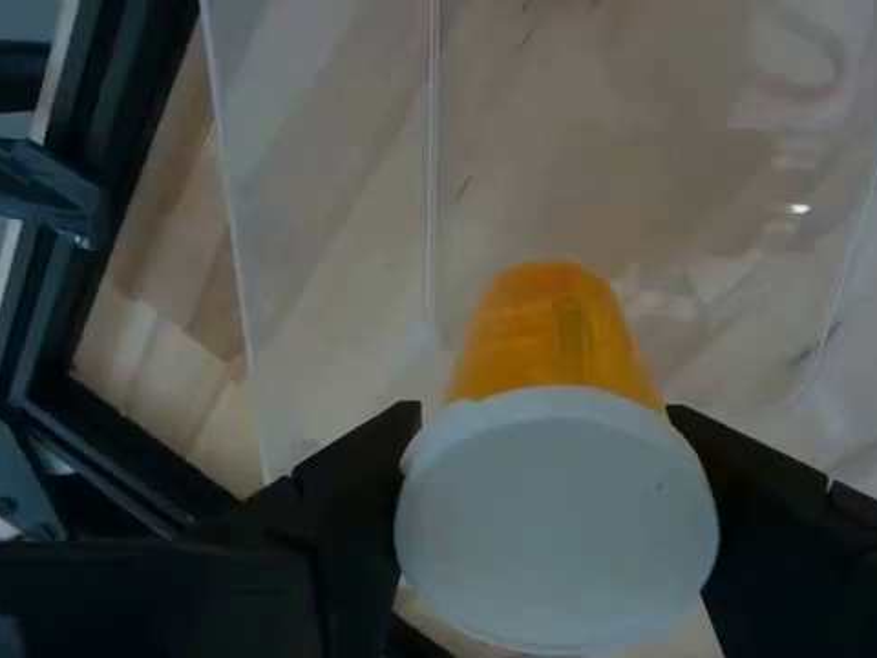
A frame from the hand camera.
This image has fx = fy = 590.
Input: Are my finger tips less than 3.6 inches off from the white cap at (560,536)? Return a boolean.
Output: true
